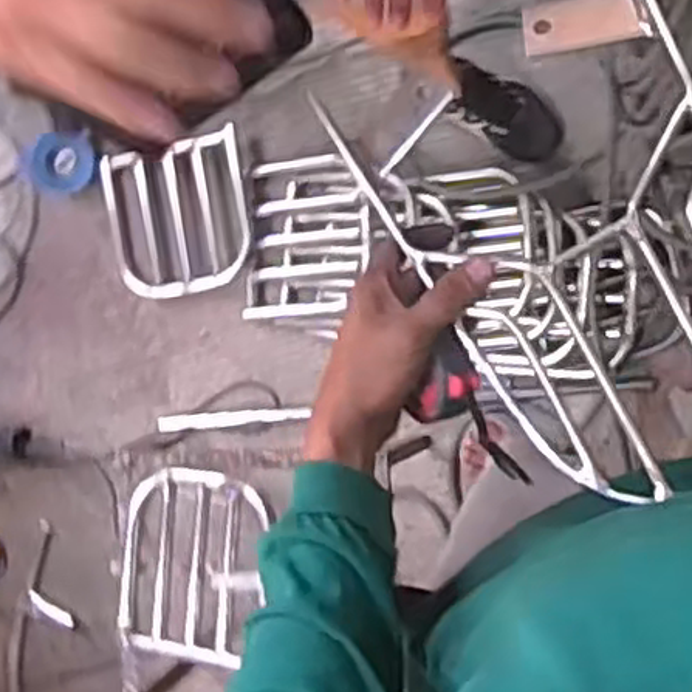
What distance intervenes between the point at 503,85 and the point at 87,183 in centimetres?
69.4

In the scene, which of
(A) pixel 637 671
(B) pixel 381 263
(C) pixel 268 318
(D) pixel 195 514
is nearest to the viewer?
(A) pixel 637 671

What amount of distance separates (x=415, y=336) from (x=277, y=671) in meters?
0.205

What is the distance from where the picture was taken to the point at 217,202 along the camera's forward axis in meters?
1.662

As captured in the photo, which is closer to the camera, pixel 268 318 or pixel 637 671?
pixel 637 671

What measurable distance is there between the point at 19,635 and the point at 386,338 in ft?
4.582

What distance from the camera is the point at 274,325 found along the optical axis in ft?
5.490

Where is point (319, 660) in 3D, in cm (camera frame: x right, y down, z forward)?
(-1.3, 16.8, 54.1)

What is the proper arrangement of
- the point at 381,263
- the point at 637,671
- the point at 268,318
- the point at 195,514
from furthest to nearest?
the point at 268,318
the point at 195,514
the point at 381,263
the point at 637,671

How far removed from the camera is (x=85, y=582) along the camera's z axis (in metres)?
1.745

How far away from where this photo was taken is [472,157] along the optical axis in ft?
5.261

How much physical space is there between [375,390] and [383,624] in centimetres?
13.5

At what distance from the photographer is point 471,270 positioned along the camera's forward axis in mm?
613

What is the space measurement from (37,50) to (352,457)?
299 mm

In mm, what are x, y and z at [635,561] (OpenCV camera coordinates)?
(122, 90, 416)

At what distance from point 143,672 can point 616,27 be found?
1.106m

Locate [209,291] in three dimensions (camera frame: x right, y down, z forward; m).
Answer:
(-0.218, -0.087, 1.668)

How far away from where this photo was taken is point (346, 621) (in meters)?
0.557

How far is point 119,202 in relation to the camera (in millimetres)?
1698

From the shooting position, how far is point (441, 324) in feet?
2.005

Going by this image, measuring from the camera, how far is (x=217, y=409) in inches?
66.98

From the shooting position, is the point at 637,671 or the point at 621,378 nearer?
the point at 637,671
